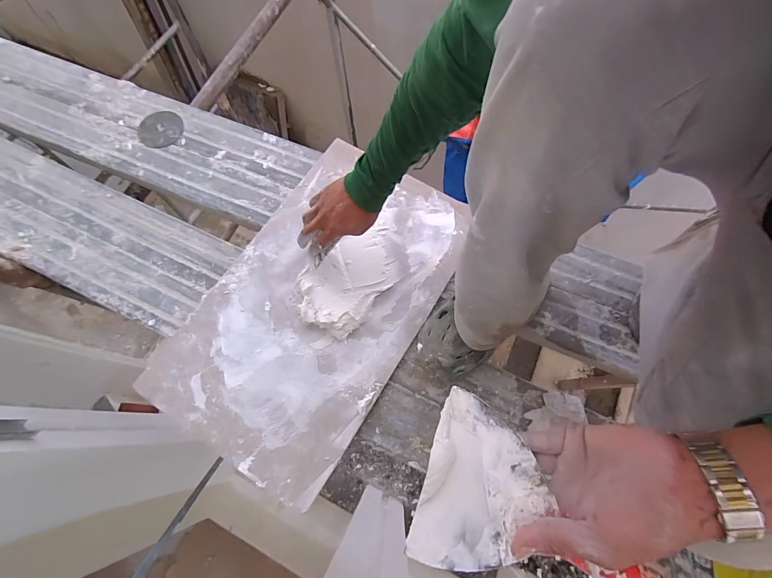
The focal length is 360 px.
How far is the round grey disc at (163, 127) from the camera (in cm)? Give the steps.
Opposite edges: (137, 129), (184, 129)
Physical span ≈ 10.2 cm
Span in the image = 184 − 137 = 47 px
Distance = focal length × physical span ÷ span in the image = 360 × 10.2 ÷ 47 = 78.1 cm
